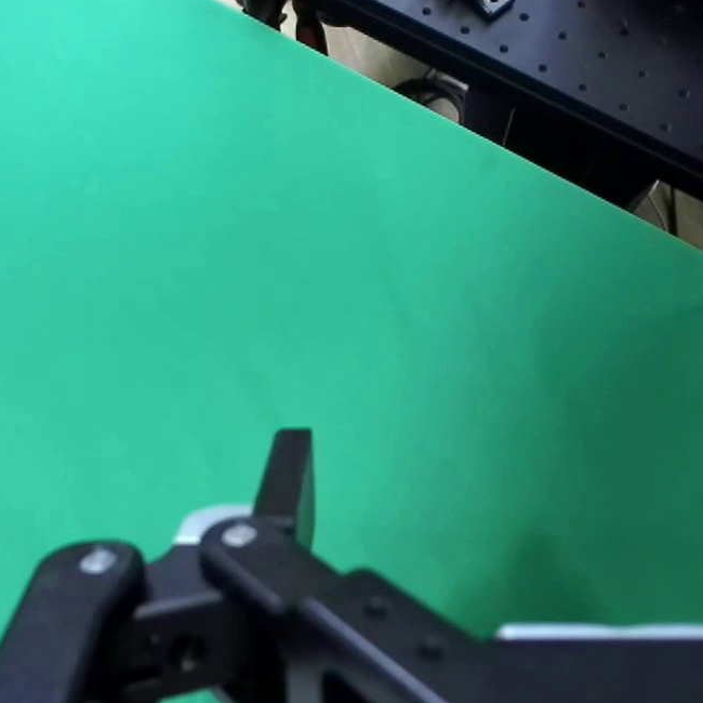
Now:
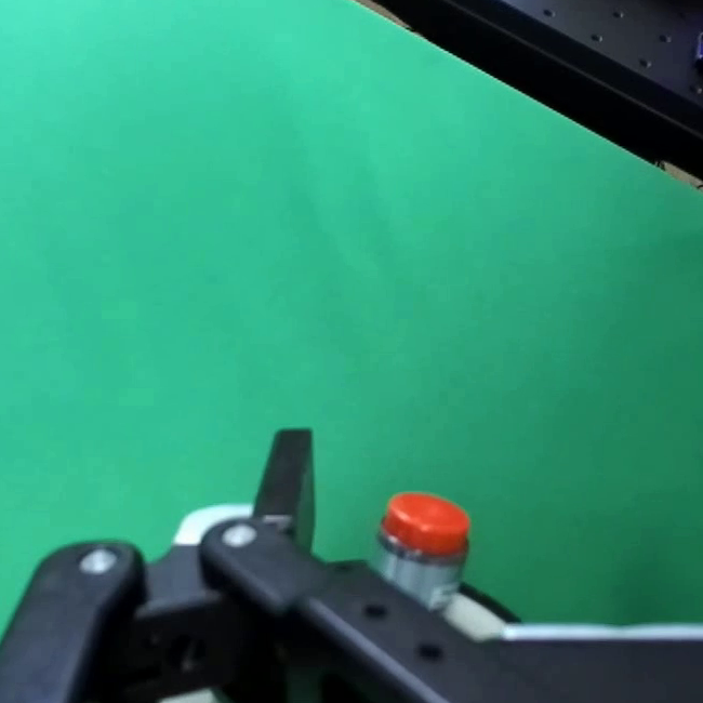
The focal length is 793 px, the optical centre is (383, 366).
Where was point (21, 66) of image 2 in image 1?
[197, 236]
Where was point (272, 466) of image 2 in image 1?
on the gripper
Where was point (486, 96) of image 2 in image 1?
[535, 191]
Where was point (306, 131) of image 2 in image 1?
[404, 255]
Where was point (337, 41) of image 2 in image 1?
[416, 158]
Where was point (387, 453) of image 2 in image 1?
[486, 511]
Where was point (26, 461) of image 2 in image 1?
hidden
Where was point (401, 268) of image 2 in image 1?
[483, 367]
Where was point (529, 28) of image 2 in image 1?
[568, 103]
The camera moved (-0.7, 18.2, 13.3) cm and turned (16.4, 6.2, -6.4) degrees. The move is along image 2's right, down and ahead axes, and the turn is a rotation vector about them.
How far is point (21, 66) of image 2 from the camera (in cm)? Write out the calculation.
Same point in image 1: (197, 236)
Lens distortion: small
Corrected for the turn = (197, 236) rotated by (-16.4, -6.2, 6.4) degrees = (109, 439)
Parallax in y = 439 − 66 = 373 px
Pixels from centre = 439 − 366 = 73 px
Depth = (focal length × move down − pixels from centre × move ahead) / parallax = (793 × 18.2 − 73 × 13.3) / 373 = (14432.6 − 970.9) / 373 = 13461.7 / 373 = 36.1 cm
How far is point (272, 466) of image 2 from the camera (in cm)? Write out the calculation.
Same point in image 1: it moves with the camera, so can't triangulate
Estimated depth ≈ 13.9 cm
